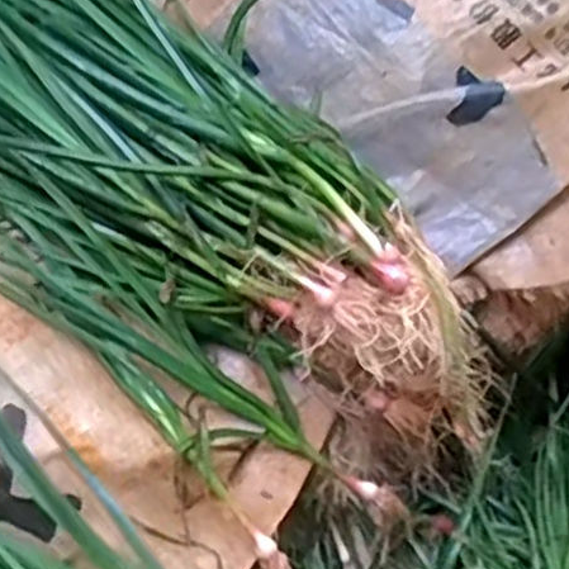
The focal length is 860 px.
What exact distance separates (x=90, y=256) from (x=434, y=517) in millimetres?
370

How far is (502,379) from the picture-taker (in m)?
0.751

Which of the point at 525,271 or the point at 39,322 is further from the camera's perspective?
the point at 525,271

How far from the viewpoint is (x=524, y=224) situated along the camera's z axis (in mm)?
698

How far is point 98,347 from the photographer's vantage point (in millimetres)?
593

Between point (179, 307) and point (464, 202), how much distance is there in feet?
0.798

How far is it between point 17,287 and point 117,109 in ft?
0.507

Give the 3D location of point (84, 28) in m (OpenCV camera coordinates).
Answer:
(-0.160, -0.205, 0.677)

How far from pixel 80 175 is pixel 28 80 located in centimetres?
9.1

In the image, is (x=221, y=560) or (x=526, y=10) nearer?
(x=221, y=560)

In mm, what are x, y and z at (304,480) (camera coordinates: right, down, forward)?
(14, 146, 644)

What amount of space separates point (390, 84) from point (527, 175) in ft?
0.418

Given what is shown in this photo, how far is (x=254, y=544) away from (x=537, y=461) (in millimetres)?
328

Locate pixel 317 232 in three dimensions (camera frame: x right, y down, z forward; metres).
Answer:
(0.023, -0.037, 0.626)

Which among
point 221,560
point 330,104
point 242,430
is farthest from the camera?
point 330,104

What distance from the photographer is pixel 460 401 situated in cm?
71.4

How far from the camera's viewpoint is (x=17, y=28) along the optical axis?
2.159 ft

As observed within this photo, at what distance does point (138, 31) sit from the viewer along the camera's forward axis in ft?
2.283

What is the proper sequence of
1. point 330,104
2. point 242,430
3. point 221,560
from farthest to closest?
1. point 330,104
2. point 242,430
3. point 221,560

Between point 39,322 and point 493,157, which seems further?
point 493,157

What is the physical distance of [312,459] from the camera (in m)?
0.649

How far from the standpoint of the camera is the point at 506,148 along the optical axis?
682 millimetres

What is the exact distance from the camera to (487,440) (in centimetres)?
72.1
